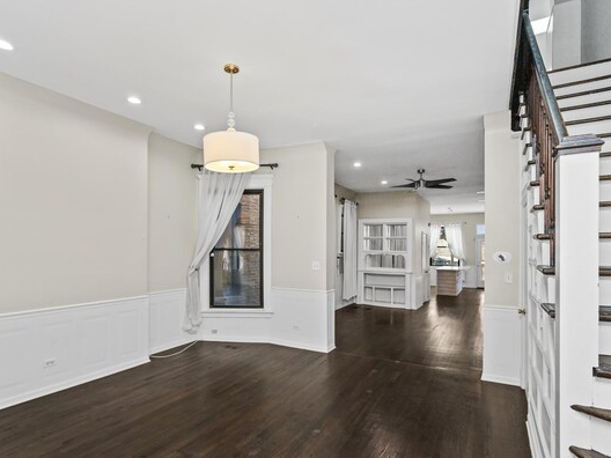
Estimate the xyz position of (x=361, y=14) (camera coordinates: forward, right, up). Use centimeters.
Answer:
(225, 36, 138)

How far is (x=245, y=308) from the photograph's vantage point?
5205 mm

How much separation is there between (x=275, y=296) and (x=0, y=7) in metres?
4.09

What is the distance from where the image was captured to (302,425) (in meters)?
2.79

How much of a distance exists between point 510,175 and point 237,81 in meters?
2.97

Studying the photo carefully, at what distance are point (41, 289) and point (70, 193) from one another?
3.24ft

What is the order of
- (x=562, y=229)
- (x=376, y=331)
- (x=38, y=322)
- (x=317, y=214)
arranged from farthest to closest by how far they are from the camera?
1. (x=376, y=331)
2. (x=317, y=214)
3. (x=38, y=322)
4. (x=562, y=229)

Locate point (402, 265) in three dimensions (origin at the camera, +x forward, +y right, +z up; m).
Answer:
(8.47, 2.36, -0.90)

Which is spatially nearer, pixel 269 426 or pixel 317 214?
pixel 269 426

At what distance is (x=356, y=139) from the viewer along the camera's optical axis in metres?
4.73

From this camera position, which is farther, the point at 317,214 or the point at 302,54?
the point at 317,214

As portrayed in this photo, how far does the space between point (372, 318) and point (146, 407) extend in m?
4.89

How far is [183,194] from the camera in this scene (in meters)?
5.02

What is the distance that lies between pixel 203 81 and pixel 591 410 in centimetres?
343

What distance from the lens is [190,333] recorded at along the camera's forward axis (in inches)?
198

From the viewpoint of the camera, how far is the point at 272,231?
5.18 m

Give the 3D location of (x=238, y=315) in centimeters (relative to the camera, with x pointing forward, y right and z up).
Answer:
(517, -101, -130)

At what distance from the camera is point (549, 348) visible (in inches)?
71.3

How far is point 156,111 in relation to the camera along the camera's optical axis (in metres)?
3.85

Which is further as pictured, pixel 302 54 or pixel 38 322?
pixel 38 322

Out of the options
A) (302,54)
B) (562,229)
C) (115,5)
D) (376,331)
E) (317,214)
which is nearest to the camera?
(562,229)

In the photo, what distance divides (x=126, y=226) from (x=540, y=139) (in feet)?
13.4

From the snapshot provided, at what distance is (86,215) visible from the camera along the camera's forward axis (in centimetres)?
366
